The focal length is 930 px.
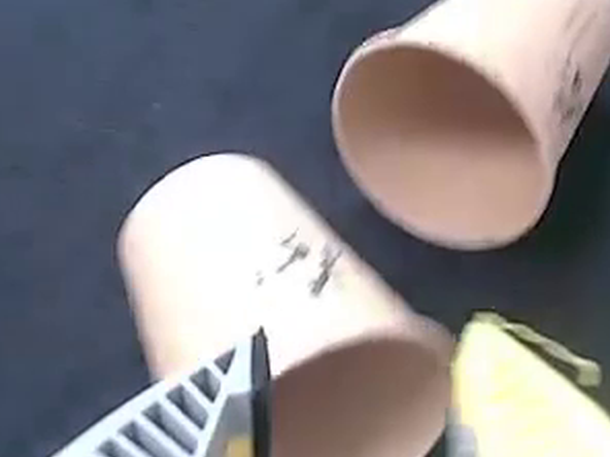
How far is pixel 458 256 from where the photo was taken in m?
0.286

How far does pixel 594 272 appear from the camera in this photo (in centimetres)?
27.7

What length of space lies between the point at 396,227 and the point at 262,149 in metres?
0.057

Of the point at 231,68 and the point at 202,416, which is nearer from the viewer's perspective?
the point at 202,416

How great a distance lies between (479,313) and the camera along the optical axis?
0.276 meters

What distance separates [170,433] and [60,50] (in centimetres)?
27.4

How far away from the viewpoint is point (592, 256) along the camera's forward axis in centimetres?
28.1

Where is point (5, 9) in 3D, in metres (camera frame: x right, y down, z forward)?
(-0.119, -0.087, 0.370)

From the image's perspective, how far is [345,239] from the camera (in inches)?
11.84

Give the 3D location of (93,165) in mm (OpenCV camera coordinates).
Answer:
(-72, -21, 319)

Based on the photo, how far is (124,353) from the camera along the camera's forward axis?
0.925ft

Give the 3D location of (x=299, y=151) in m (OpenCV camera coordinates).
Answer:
(-0.002, -0.027, 0.321)

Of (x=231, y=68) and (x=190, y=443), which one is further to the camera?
(x=231, y=68)

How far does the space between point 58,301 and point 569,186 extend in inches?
6.48

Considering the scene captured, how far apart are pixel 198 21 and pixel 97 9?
41 mm

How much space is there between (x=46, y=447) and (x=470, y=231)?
0.139m

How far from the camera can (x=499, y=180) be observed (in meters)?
0.293

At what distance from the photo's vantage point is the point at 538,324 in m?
0.270

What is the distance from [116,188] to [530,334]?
0.466ft

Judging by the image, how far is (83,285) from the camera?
291 millimetres
